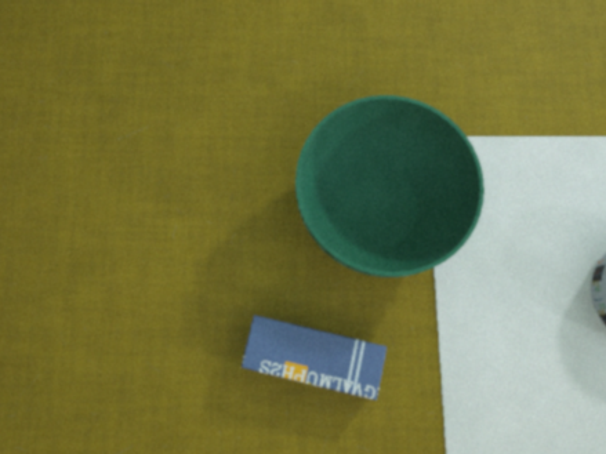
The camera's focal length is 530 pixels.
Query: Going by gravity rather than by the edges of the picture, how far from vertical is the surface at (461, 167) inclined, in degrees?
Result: About 12°
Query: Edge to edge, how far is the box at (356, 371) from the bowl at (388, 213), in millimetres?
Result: About 49 mm
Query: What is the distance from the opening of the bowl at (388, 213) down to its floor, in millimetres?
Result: About 60 mm
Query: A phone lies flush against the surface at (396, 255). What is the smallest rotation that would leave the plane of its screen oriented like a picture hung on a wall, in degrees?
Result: About 38°
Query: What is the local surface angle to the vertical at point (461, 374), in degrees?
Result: About 90°
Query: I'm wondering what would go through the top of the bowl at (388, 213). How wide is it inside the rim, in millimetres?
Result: About 126 mm
